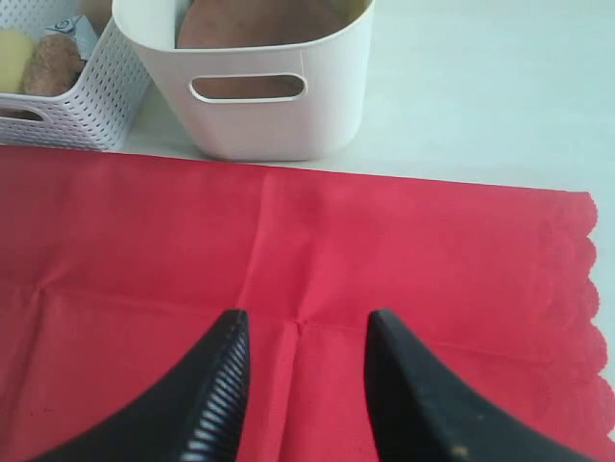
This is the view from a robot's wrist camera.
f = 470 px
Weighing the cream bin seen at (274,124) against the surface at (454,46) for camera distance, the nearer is the cream bin seen at (274,124).
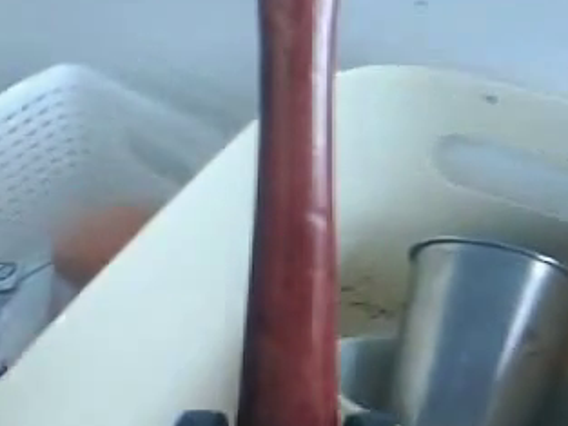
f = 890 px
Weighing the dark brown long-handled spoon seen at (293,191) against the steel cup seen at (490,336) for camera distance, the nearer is the dark brown long-handled spoon.
